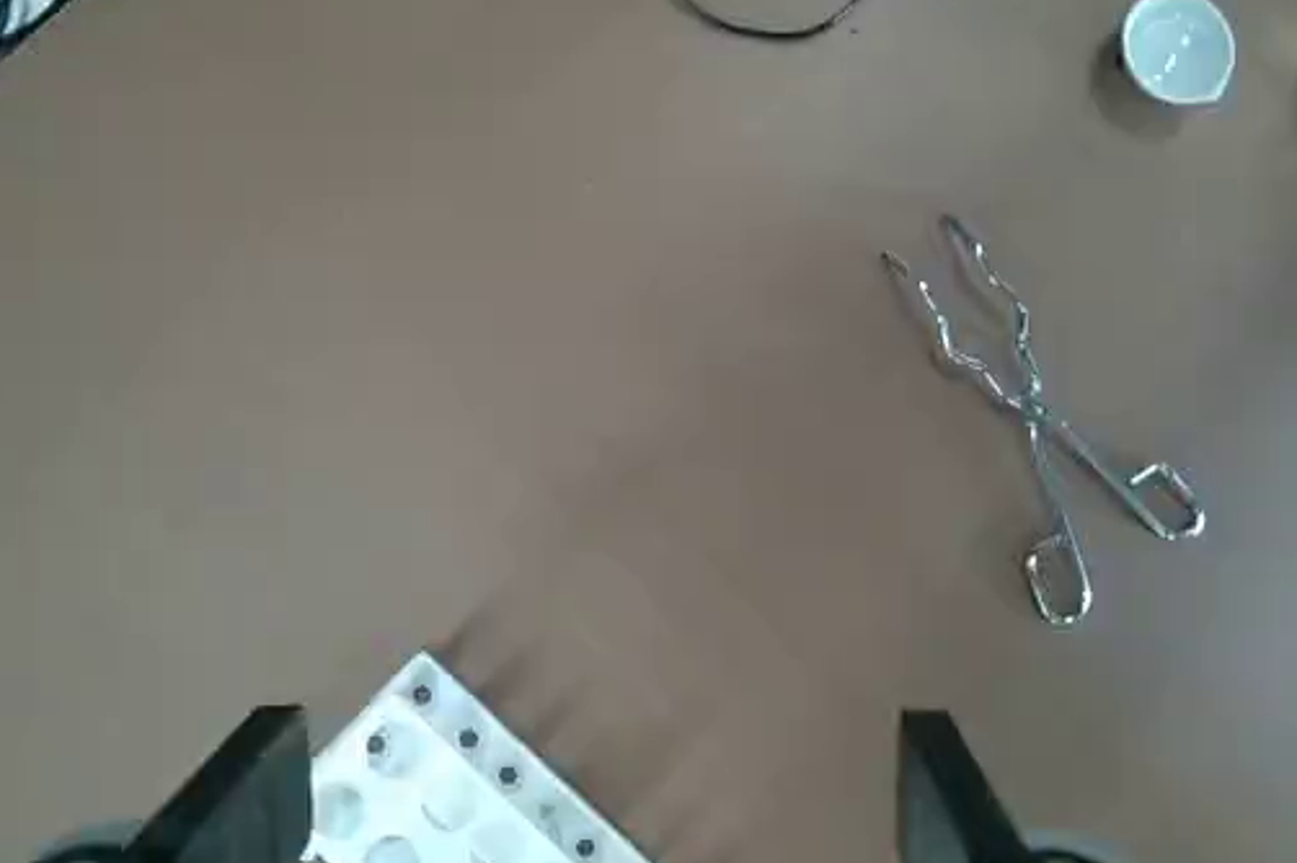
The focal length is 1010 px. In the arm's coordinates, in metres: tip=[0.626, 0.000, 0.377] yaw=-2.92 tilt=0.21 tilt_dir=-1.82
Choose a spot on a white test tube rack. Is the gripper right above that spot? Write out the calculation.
White test tube rack: at (512, 851)
Going straight down, the gripper lands at: (591, 539)
Error right in the image ≈ -0.033 m
Error up in the image ≈ -0.126 m
Image right, in the arm's axes = (cos(yaw), sin(yaw)) = (cos(-2.92), sin(-2.92)) = (-0.976, -0.220)
Image up, in the arm's axes = (-sin(yaw), cos(yaw)) = (0.220, -0.976)
Move = error right × image right + error up × image up = -0.033 × (-0.976, -0.220) + (-0.126) × (0.220, -0.976) = (0.004, 0.130) m
New position = tip + move = (0.626, 0.000) + (0.004, 0.130) = (0.630, 0.130) m
Distance to move = √(0.004² + 0.130²) = 0.130 m
Lined up (within 0.02 m)? 0.130 ≥ 0.02, so no
